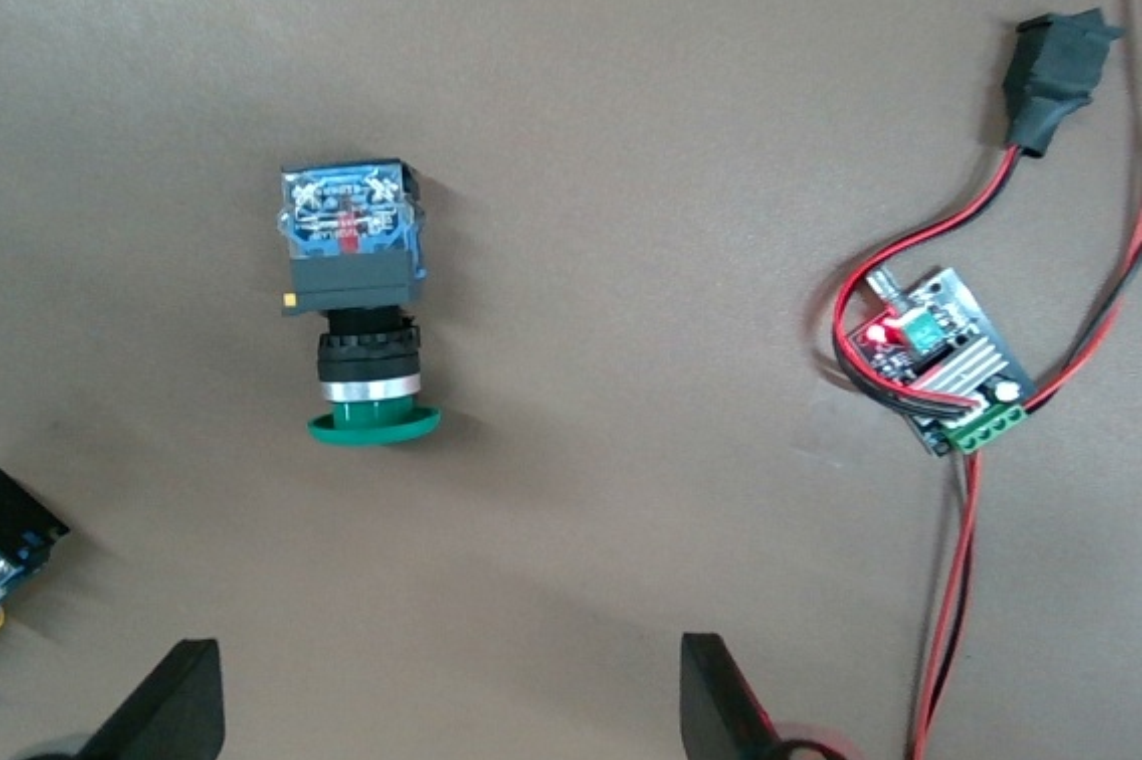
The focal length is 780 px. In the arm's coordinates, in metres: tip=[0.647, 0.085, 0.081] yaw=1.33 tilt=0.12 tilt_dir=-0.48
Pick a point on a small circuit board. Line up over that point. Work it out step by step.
Small circuit board: at (933, 340)
Where the gripper would land: (480, 494)
Error right in the picture ≈ 0.136 m
Error up in the picture ≈ 0.051 m
Picture right, in the arm's axes = (cos(yaw), sin(yaw)) = (cos(1.33), sin(1.33)) = (0.238, 0.971)
Picture up, in the arm's axes = (-sin(yaw), cos(yaw)) = (-0.971, 0.238)
Move = error right * picture right + error up * picture up = 0.136 * (0.238, 0.971) + 0.051 * (-0.971, 0.238) = (-0.017, 0.144) m
Target = tip + move = (0.647, 0.085) + (-0.017, 0.144) = (0.630, 0.229) m
Distance to move = sqrt((-0.017)^2 + 0.144^2) = 0.145 m
Lined up to begin with (within 0.02 m)? 0.145 >= 0.02, so no
